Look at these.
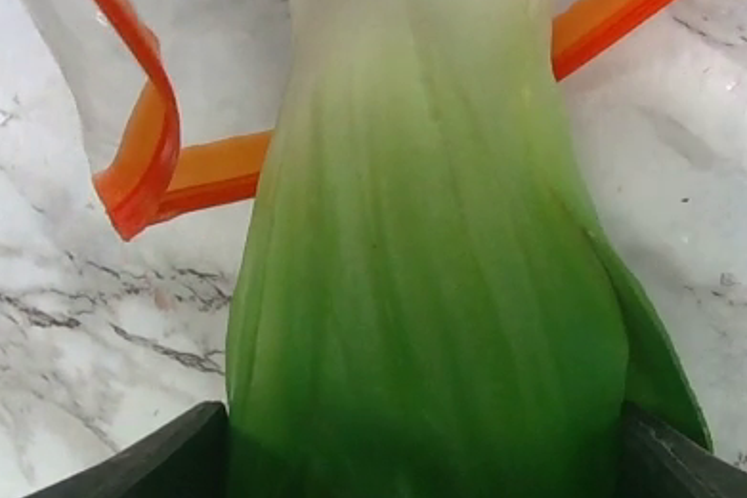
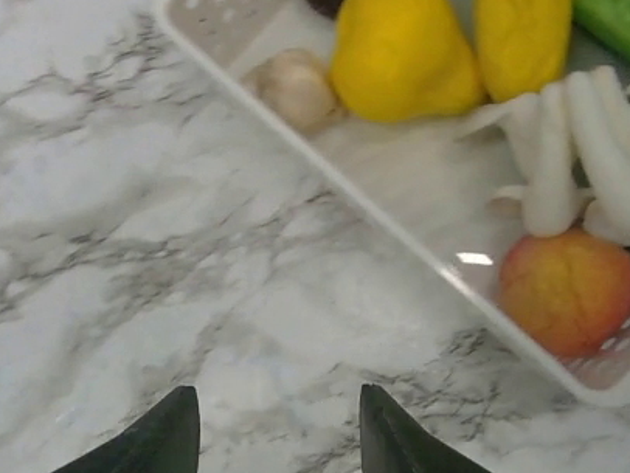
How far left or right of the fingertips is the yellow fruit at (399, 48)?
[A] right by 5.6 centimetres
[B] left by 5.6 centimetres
A
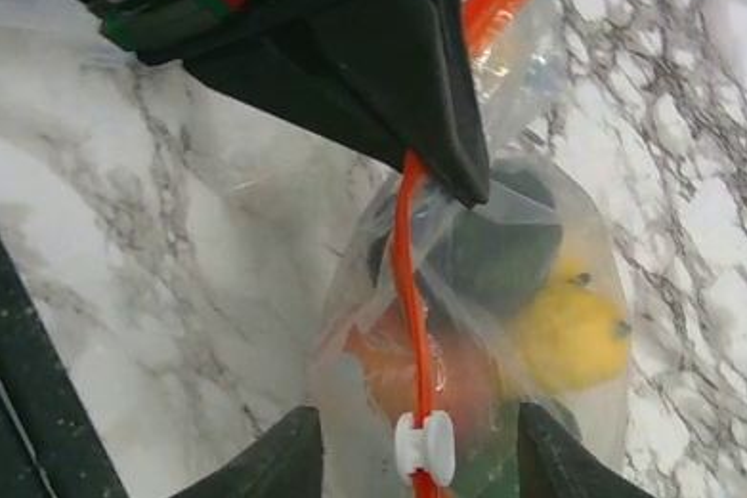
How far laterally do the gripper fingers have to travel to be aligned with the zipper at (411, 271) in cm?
left by 0.2 centimetres
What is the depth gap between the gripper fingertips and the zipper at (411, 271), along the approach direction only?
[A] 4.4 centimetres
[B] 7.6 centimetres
A
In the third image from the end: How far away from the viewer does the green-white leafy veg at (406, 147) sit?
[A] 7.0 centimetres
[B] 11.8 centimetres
B
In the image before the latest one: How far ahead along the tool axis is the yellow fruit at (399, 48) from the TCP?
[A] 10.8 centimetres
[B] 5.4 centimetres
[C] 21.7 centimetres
C
